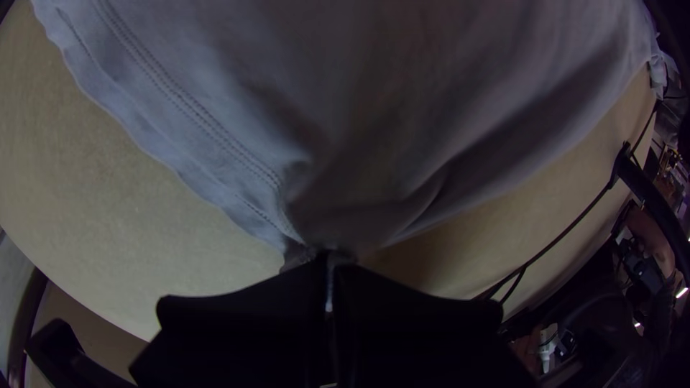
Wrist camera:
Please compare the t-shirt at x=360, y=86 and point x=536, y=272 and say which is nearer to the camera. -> The t-shirt at x=360, y=86
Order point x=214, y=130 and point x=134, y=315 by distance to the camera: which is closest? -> Point x=214, y=130
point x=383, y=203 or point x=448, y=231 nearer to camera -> Point x=383, y=203
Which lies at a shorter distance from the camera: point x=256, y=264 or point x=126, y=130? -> Point x=126, y=130
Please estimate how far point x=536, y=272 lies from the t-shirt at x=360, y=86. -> Approx. 30.4 centimetres
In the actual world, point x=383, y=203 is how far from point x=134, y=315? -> Approx. 25.4 centimetres
